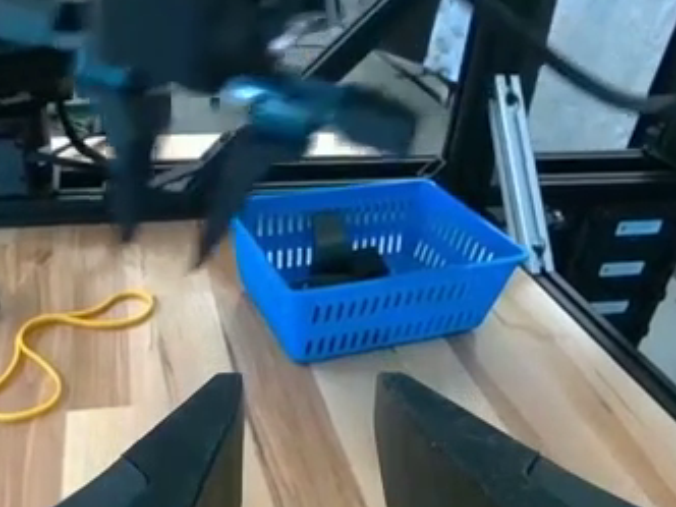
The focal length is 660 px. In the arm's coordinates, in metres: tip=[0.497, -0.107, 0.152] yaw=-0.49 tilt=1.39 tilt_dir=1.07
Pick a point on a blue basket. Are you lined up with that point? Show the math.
Blue basket: at (314, 312)
Spot straight below the gripper: below the image
Offset right in the image ~ 0.024 m
Offset up in the image ~ 0.209 m
Image right, in the arm's axes = (cos(yaw), sin(yaw)) = (cos(-0.49), sin(-0.49)) = (0.882, -0.471)
Image up, in the arm's axes = (-sin(yaw), cos(yaw)) = (0.471, 0.882)
Move = offset right * image right + offset up * image up = 0.024 * (0.882, -0.471) + 0.209 * (0.471, 0.882) = (0.120, 0.173) m
Goal = tip + move = (0.497, -0.107) + (0.120, 0.173) = (0.617, 0.066) m
Length of the move = sqrt(0.120**2 + 0.173**2) = 0.211 m
Lined up (within 0.02 m)? 0.211 >= 0.02, so no
